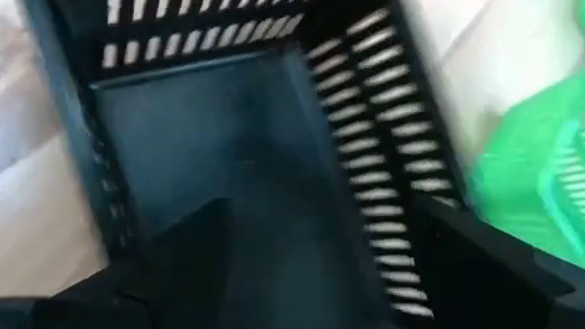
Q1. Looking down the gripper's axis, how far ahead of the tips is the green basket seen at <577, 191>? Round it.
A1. 6 in

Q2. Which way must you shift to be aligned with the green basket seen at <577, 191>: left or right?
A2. right

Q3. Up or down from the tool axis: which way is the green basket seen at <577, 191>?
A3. down

